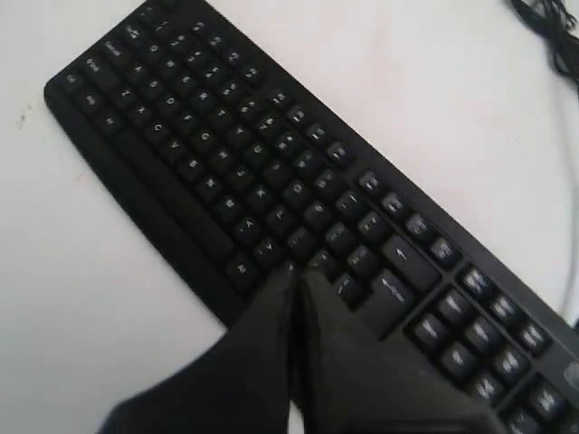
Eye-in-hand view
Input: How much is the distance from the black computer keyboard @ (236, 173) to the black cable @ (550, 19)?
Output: Close to 251 mm.
